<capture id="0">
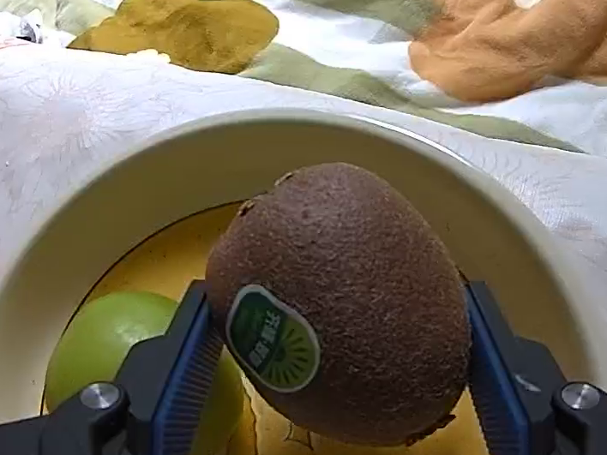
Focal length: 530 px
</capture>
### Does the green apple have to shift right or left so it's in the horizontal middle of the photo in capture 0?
Right.

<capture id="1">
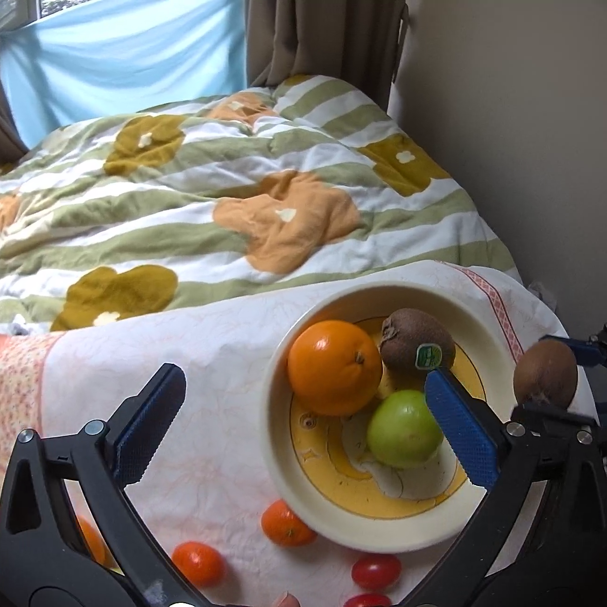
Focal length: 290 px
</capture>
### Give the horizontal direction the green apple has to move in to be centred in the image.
Left.

